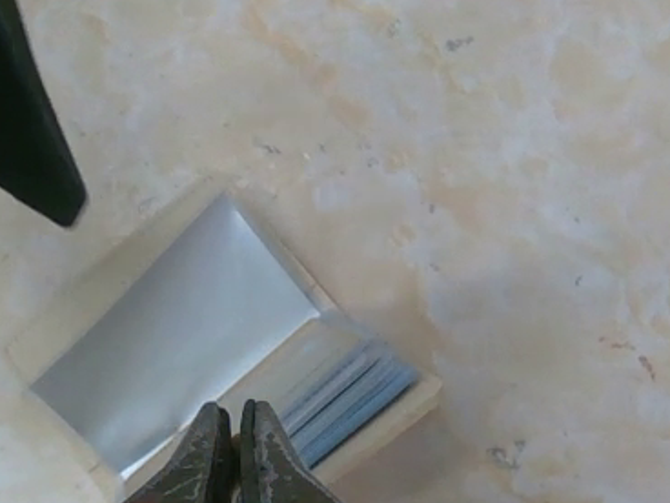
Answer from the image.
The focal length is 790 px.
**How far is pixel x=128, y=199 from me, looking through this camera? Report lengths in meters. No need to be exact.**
0.30 m.

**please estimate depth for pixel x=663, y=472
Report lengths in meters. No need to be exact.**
0.25 m.

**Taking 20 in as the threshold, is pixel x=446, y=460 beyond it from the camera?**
No.

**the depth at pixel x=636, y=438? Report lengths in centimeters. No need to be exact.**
25 cm.

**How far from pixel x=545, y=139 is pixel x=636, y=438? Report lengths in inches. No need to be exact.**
4 in.

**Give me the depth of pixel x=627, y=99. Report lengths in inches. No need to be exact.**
12 in.

